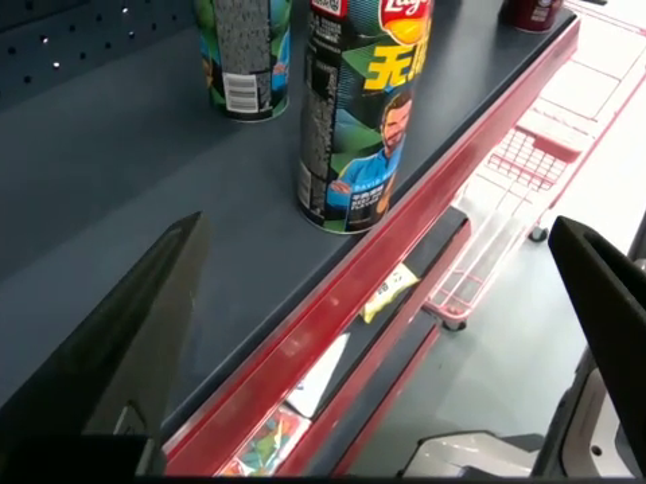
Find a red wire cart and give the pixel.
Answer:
[552, 148]

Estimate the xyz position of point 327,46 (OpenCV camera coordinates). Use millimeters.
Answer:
(2, -90, 205)

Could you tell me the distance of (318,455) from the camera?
926mm

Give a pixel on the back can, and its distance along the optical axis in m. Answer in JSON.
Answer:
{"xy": [242, 54], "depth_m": 0.322}

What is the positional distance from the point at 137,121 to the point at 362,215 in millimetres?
204

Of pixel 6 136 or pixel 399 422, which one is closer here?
pixel 6 136

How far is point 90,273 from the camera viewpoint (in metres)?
0.273

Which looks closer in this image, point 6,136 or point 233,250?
point 233,250

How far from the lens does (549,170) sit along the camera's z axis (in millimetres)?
779

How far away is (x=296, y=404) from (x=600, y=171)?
179.4cm

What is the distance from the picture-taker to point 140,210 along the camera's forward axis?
0.305 meters

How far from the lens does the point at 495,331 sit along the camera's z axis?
1.298 m

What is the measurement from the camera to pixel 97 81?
391 millimetres

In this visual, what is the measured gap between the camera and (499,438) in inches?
36.10

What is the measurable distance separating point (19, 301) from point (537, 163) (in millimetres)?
797

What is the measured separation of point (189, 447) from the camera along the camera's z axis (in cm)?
22.1

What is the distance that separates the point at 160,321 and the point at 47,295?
21.0cm

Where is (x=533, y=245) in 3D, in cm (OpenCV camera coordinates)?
(73.9, 1.2, 151.4)
